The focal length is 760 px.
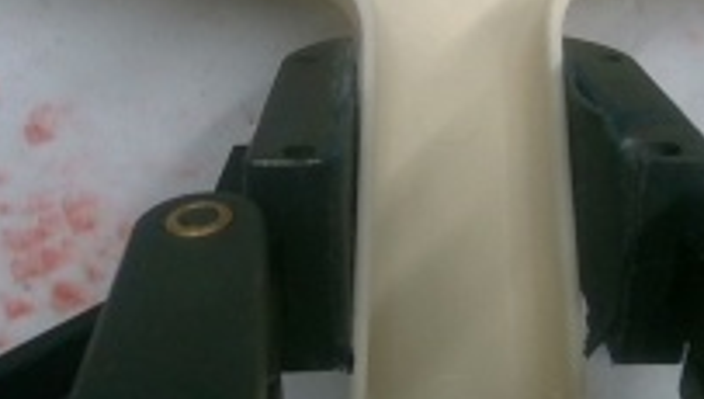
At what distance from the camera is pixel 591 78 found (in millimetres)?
84

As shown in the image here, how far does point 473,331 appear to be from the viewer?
98mm

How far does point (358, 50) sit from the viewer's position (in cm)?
9.5

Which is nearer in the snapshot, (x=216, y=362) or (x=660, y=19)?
(x=216, y=362)

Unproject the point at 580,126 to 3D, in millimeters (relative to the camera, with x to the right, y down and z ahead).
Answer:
(25, -8, 82)

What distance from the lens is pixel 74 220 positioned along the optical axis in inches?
4.42

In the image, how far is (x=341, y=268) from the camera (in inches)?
2.97

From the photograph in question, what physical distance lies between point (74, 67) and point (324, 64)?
0.046 metres

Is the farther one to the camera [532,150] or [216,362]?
[532,150]

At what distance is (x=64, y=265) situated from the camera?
4.39 inches

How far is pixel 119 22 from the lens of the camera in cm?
11.6

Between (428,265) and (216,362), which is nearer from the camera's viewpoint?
(216,362)

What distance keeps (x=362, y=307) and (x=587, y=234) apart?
0.097 ft

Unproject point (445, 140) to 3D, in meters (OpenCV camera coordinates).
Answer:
(0.013, -0.008, 0.101)

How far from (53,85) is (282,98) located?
0.049m

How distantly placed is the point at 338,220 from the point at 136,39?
0.193 ft

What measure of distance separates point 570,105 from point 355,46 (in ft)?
0.094

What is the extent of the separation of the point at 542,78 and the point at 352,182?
0.033 m

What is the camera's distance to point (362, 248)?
0.309 ft

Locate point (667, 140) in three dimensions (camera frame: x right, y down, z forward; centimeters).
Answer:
(3.1, -0.6, 7.0)

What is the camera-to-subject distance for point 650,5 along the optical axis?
108 millimetres
